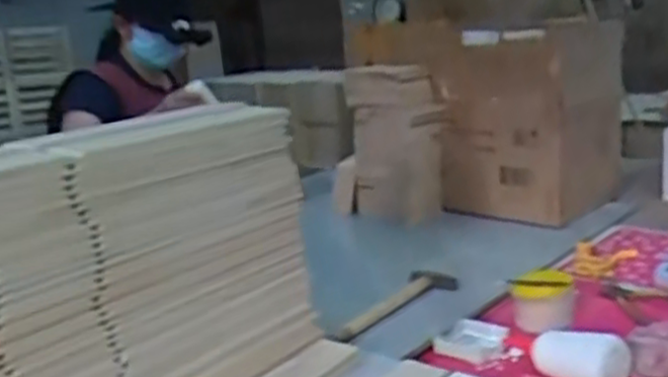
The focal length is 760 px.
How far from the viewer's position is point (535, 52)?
4.448 feet

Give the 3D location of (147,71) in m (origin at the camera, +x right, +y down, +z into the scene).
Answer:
(-0.470, -0.294, 1.926)

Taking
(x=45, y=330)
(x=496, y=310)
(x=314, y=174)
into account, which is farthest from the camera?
(x=314, y=174)

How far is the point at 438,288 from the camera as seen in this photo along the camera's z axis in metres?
1.133

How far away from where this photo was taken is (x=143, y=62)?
74.06 inches

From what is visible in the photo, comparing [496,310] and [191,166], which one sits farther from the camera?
[496,310]

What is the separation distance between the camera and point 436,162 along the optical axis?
4.921 feet

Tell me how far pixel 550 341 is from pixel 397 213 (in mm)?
656

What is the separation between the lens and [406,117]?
4.873 feet

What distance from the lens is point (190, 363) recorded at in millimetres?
782

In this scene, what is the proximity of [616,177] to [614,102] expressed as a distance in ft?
0.530

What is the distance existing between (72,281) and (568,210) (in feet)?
3.188

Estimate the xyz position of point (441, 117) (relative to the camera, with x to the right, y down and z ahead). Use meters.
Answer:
(0.210, -0.139, 1.486)

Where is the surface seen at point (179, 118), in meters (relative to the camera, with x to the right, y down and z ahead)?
(-0.165, -0.075, 0.819)

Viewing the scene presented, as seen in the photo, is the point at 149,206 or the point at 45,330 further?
the point at 149,206

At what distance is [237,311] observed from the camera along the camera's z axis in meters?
0.833

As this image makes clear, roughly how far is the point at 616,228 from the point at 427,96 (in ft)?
1.407

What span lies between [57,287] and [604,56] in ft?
3.667

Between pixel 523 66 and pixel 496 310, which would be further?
pixel 523 66

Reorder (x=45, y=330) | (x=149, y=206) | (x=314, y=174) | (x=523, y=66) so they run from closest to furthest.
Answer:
(x=45, y=330) → (x=149, y=206) → (x=523, y=66) → (x=314, y=174)

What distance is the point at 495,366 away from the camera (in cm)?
91.6

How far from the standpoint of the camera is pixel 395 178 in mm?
1493

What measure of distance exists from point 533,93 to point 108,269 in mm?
908
